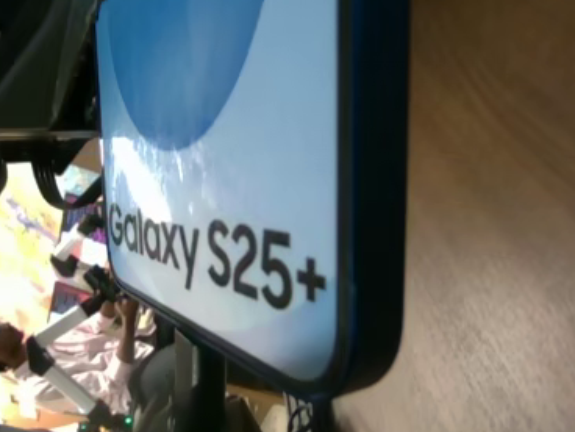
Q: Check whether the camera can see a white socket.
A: No
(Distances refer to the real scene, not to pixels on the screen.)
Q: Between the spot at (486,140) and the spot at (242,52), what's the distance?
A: Roughly 42.3 cm
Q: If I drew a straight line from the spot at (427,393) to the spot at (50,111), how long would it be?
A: Roughly 37.9 cm
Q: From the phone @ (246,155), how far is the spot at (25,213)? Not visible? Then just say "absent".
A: Roughly 295.0 cm
